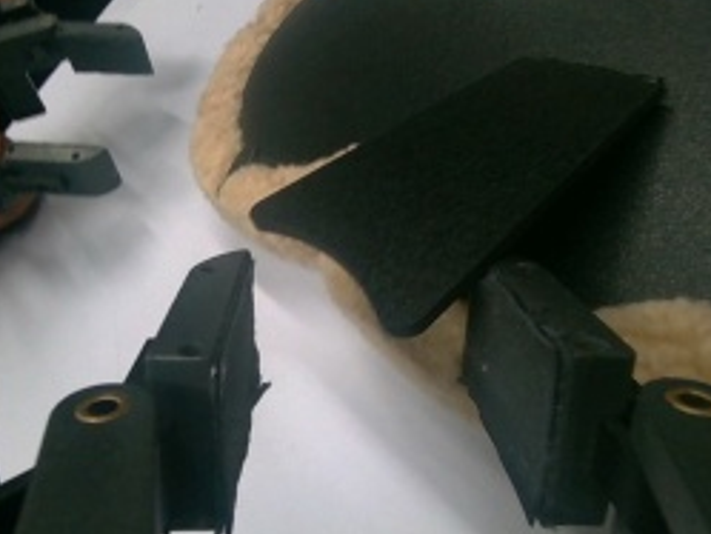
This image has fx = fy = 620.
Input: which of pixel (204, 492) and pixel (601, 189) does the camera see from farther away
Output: pixel (601, 189)
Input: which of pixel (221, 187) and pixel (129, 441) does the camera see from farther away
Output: pixel (221, 187)
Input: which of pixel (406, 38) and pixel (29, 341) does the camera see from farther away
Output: pixel (29, 341)
